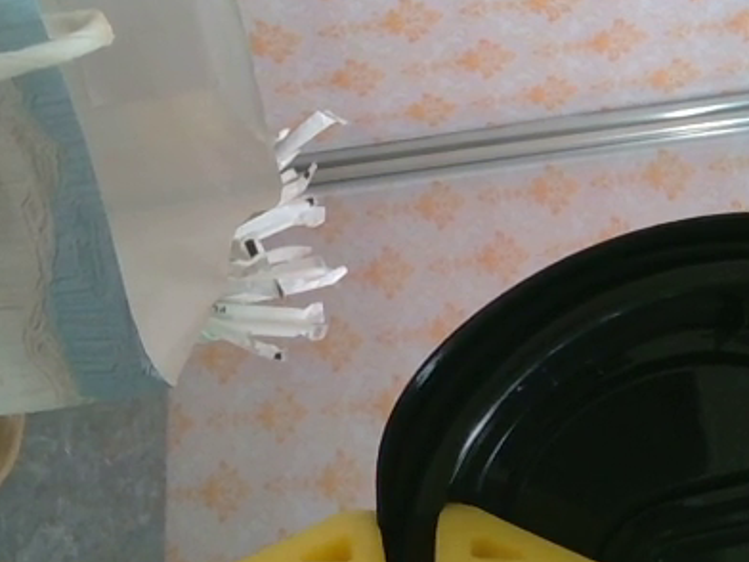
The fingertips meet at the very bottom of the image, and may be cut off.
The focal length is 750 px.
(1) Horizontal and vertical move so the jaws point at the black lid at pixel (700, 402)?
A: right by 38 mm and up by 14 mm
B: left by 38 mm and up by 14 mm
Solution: A
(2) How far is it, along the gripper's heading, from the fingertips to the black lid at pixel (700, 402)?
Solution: 13 mm.
